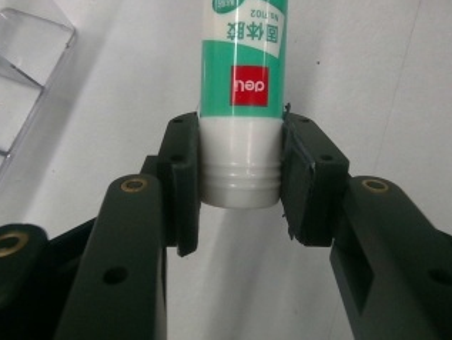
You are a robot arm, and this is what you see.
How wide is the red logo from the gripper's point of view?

1.0 centimetres

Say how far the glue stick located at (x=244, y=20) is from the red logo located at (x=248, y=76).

1.5 centimetres

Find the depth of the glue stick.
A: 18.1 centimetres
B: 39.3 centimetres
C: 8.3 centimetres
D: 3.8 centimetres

C

